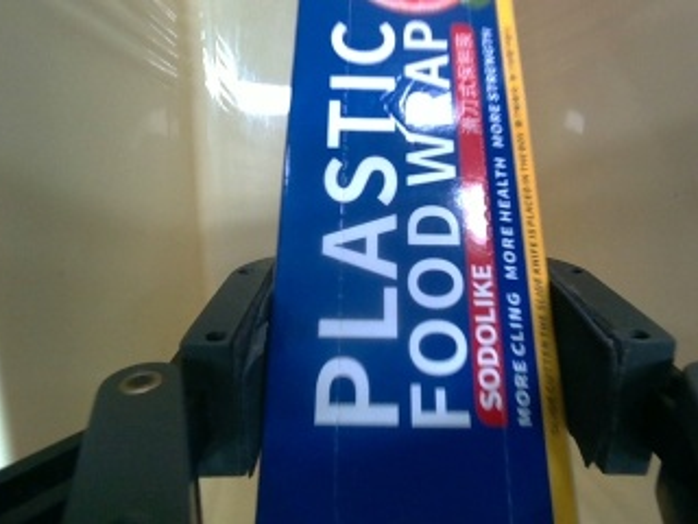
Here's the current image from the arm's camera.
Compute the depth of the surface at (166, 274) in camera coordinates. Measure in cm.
18.4cm.
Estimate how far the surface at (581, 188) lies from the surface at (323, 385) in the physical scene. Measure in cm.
11.9cm.
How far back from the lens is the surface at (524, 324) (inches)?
3.3in.
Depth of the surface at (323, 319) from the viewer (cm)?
8.5cm.
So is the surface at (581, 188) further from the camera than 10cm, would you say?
Yep.
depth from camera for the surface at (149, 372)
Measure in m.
0.069m.
